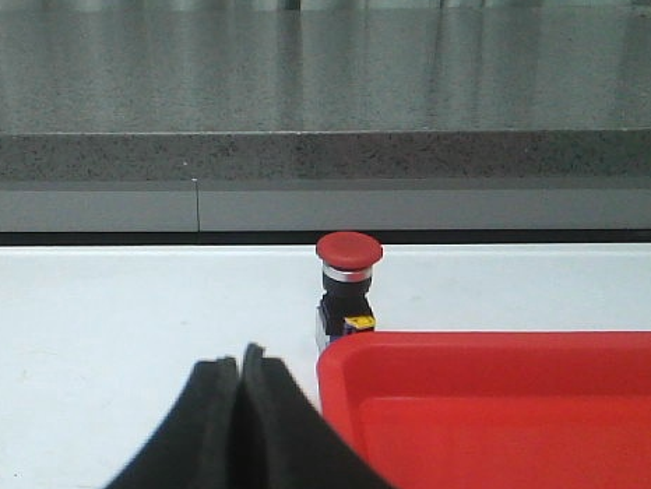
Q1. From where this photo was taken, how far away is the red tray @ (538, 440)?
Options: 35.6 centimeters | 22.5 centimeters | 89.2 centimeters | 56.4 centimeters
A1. 35.6 centimeters

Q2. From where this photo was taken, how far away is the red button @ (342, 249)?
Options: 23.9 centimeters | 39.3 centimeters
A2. 39.3 centimeters

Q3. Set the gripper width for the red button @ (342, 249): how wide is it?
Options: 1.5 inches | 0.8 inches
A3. 1.5 inches

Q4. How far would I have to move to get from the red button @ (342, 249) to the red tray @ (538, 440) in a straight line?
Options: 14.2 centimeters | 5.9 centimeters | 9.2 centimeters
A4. 14.2 centimeters

